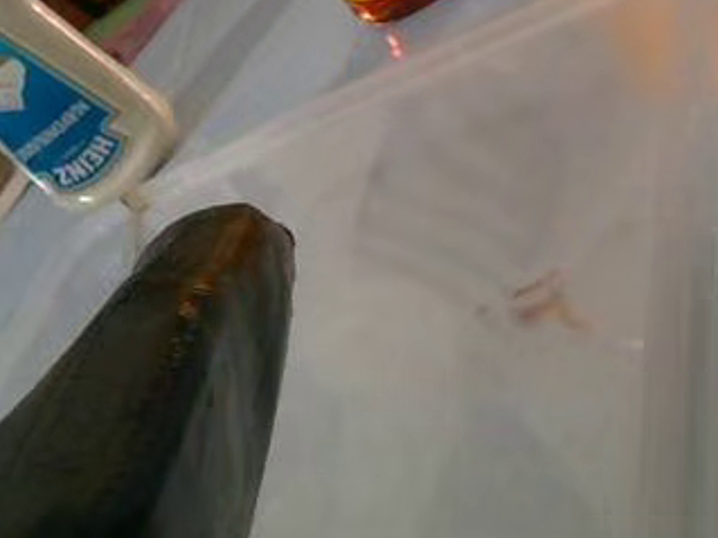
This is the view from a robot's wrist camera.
camera depth of the white bottle at (1, 57) (cm) = 35.9
spatial distance the spot at pixel (523, 264) to the white bottle at (1, 57) (cm) = 25.8
deeper of the spot at pixel (203, 280) and the spot at pixel (79, 163) = spot at pixel (79, 163)
closer to viewer the spot at pixel (548, 327) vs the spot at pixel (208, 217) = spot at pixel (208, 217)
the spot at pixel (523, 264) depth from viewpoint (cm) = 18.2
